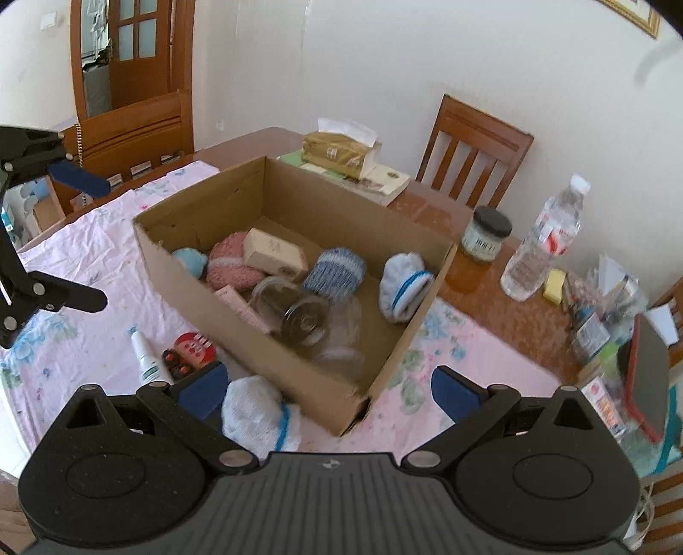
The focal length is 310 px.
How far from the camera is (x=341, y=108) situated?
1.314m

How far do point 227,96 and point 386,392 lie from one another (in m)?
1.993

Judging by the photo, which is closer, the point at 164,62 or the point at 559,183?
the point at 559,183

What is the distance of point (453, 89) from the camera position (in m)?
0.984

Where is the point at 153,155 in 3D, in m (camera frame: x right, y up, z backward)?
(-0.421, 0.327, -0.620)

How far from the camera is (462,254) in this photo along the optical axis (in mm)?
504

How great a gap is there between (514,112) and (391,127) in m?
0.542

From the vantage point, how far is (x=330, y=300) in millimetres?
339

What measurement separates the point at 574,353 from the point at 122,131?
38.34 inches

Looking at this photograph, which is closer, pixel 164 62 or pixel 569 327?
pixel 569 327

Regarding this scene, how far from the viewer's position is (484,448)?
0.186 feet

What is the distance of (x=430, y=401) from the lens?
1.035 ft

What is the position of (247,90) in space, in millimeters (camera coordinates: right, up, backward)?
(-478, 1170, -1526)

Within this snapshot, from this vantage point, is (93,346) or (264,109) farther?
(264,109)

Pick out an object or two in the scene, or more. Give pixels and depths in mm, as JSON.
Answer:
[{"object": "table", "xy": [501, 297], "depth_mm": 449}]

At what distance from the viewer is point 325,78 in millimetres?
1252

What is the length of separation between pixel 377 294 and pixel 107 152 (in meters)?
0.645

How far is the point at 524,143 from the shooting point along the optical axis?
90.4cm
